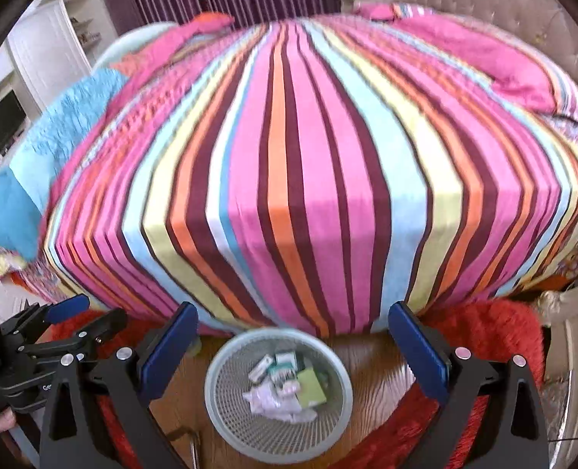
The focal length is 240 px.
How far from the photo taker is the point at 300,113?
0.765 ft

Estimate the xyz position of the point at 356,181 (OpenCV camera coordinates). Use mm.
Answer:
(53, -42, 177)

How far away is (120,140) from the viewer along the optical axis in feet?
1.132

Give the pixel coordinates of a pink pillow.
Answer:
[493, 58]

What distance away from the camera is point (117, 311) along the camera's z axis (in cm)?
13.7

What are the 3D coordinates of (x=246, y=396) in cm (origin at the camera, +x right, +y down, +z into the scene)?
(-9.1, 34.1, 40.3)

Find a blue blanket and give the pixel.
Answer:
[53,138]

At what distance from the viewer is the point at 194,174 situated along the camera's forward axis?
0.713 feet

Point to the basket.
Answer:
(279, 444)

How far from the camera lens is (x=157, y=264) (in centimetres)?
22.9

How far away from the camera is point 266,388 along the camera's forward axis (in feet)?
1.349

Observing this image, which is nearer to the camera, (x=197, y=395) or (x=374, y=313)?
(x=374, y=313)

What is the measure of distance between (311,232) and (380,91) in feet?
0.688

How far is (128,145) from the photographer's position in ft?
1.028

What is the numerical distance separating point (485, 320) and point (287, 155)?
250 millimetres

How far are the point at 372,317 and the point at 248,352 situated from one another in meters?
0.254

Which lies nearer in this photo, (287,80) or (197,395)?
(287,80)

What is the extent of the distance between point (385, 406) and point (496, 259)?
0.456 meters

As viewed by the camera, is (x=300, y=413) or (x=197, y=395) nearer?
(x=300, y=413)

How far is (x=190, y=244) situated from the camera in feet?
0.680
